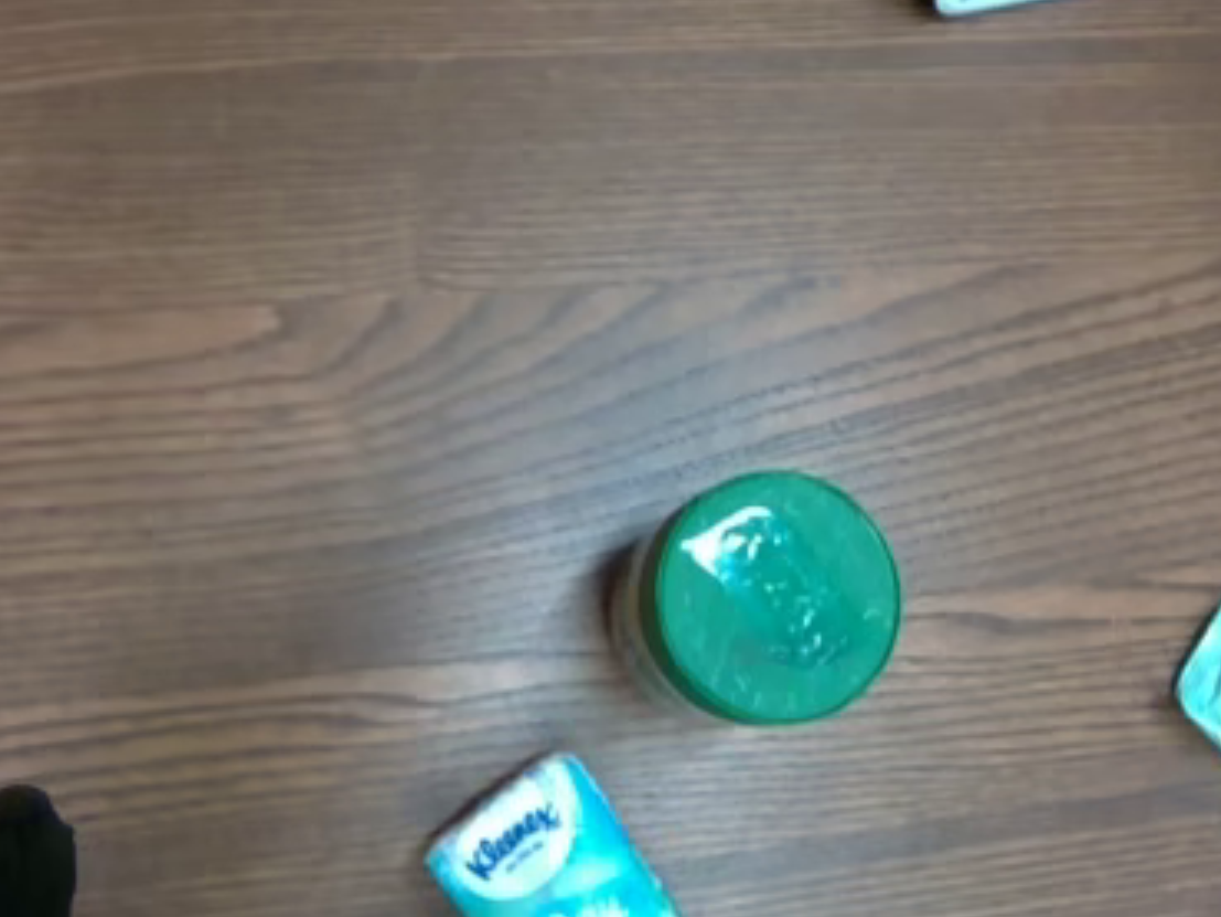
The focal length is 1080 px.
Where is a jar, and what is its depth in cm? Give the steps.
Location: (756, 594)
Edge pixels: (754, 475), (754, 723)
Apparent size = 723 - 475 = 248 px
Physical size ~ 6.2 cm
Distance = focal length * physical size / apparent size = 1080 * 6.2 / 248 = 27.0 cm
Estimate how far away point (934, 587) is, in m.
0.370
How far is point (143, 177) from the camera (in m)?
0.358
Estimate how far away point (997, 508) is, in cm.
38.0
